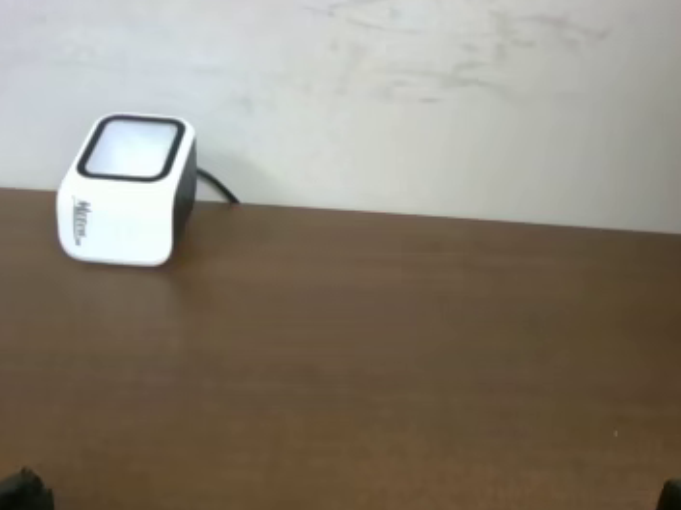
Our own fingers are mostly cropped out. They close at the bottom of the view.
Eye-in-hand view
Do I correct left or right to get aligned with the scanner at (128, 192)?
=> Left
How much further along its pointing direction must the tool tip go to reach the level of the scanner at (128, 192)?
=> 388mm
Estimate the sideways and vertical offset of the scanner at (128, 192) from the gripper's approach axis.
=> 171mm to the left, 67mm down
